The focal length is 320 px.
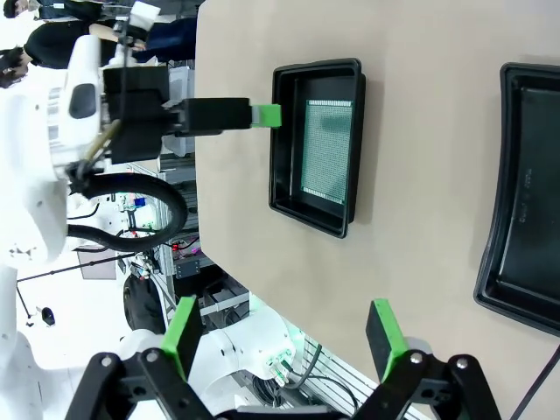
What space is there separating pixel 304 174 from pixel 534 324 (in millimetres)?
316

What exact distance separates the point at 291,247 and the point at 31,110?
374 millimetres

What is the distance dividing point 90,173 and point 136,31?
13.6cm

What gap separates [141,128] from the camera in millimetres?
247

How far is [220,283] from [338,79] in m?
2.548

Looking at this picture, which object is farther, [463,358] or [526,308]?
[526,308]

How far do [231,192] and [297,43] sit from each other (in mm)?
301

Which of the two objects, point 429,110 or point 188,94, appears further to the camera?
point 188,94

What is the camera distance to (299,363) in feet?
2.342

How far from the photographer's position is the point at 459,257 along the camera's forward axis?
25.5 cm

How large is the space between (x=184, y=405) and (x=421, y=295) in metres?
0.281

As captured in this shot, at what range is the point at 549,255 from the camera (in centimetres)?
18.3

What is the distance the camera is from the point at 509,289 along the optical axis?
209 mm

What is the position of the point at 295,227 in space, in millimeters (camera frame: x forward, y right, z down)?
(445, 22, 15)

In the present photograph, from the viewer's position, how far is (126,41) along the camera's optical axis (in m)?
0.222

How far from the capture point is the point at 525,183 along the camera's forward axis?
0.193m

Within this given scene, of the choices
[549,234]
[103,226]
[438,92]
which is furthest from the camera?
[103,226]

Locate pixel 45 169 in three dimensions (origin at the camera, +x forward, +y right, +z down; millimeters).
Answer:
(216, -204, -42)

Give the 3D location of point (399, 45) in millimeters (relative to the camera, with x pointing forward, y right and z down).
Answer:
(262, 119, -170)

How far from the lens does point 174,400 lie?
0.247ft

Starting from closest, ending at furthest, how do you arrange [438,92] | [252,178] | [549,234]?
[549,234] < [438,92] < [252,178]

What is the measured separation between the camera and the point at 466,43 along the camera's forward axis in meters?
0.207

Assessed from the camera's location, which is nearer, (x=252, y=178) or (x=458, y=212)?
(x=458, y=212)
